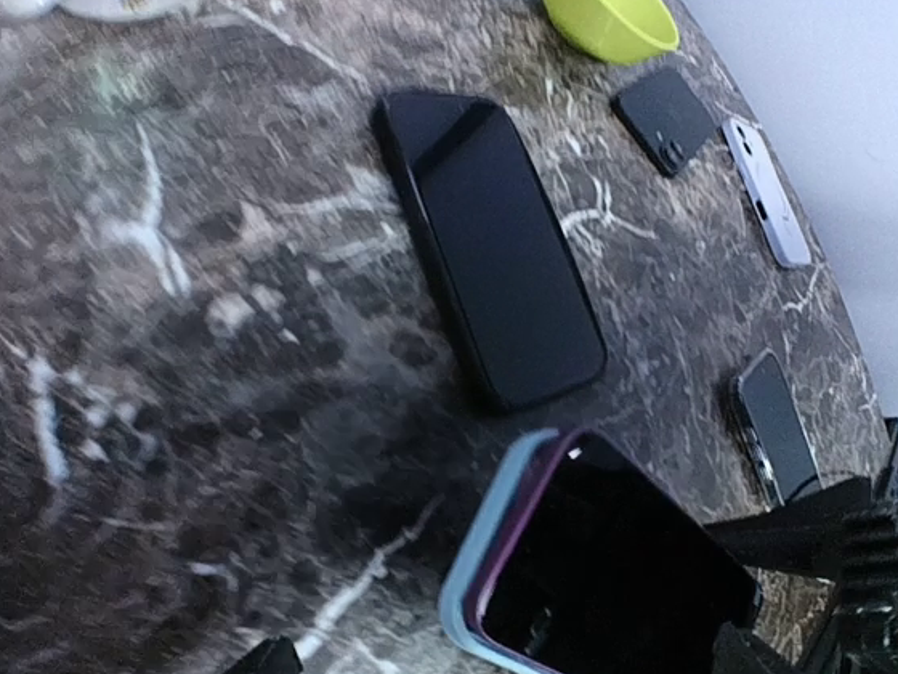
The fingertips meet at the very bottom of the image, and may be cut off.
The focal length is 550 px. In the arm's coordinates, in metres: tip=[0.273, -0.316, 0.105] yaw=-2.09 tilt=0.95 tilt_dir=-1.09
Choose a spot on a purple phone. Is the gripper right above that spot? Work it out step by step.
Purple phone: pixel (598, 586)
Going straight down, the gripper lands at: (339, 623)
Offset right in the picture ≈ 0.064 m
Offset up in the picture ≈ 0.013 m
Picture right, in the arm's axes = (cos(yaw), sin(yaw)) = (cos(-2.09), sin(-2.09)) = (-0.496, -0.868)
Picture up, in the arm's axes = (-sin(yaw), cos(yaw)) = (0.868, -0.496)
Move = offset right × picture right + offset up × picture up = 0.064 × (-0.496, -0.868) + 0.013 × (0.868, -0.496) = (-0.020, -0.062) m
New position = tip + move = (0.273, -0.316) + (-0.020, -0.062) = (0.253, -0.378) m
Length of the move = √((-0.020)² + (-0.062)²) = 0.065 m
Lined up (within 0.02 m)? 0.065 ≥ 0.02, so no
